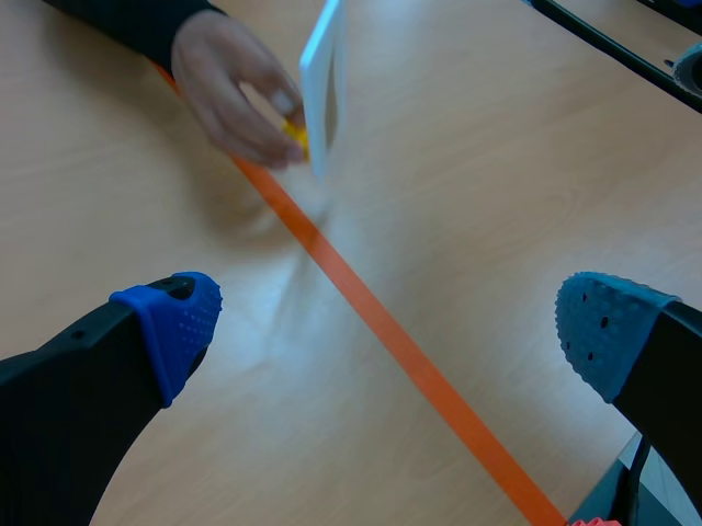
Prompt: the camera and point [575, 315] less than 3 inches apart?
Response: no

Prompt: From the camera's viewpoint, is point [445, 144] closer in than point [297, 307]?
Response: no

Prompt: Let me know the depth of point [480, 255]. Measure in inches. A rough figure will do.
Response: 14 inches

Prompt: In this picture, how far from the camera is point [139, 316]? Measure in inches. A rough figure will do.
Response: 3 inches

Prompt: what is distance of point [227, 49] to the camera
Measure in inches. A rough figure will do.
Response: 11 inches

